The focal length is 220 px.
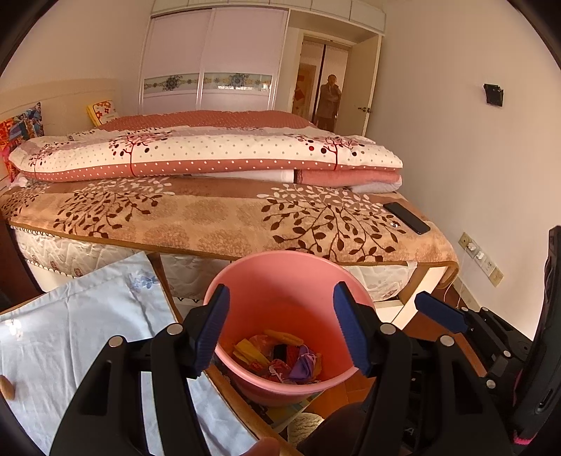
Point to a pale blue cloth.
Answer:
(77, 333)

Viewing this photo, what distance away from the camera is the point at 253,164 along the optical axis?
0.566 m

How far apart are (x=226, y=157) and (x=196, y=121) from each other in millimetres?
857

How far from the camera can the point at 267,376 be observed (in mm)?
306

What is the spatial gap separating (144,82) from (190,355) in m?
3.094

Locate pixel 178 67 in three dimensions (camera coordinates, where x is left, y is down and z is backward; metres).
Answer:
(1.220, -1.953, -1.803)

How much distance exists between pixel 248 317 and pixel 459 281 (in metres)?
1.388

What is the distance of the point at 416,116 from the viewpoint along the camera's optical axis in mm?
1447

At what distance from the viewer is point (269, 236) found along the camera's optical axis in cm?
43.0

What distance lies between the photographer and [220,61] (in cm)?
183.7

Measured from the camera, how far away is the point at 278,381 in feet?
0.967

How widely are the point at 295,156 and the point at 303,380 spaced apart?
1.730 feet

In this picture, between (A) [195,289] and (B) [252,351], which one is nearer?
(B) [252,351]

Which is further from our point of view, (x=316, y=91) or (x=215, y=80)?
(x=316, y=91)

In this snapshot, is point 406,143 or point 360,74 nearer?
point 406,143

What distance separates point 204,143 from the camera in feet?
1.775

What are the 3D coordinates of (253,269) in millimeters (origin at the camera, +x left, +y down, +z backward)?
(43, 60, -333)

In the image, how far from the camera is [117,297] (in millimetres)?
239

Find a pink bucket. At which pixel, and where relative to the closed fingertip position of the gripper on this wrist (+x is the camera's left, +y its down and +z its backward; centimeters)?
(281,280), offset (0.0, 4.9, -23.4)
